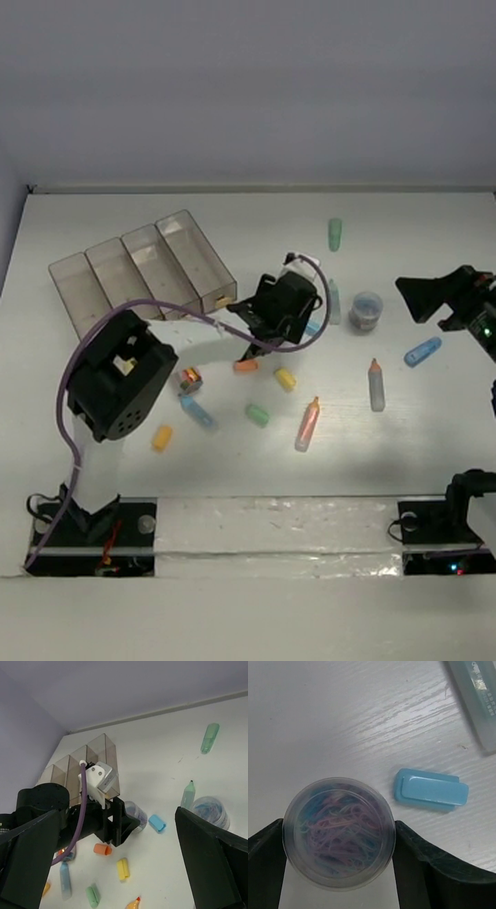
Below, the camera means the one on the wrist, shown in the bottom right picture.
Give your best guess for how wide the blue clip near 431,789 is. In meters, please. Roughly 0.024 meters
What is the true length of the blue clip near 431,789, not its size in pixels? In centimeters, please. Roughly 4.6 centimeters
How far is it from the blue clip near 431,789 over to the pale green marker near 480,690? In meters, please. Roughly 0.071 meters
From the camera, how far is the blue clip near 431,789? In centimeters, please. Roughly 15.9 centimeters
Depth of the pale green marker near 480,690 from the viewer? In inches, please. Roughly 6.3 inches
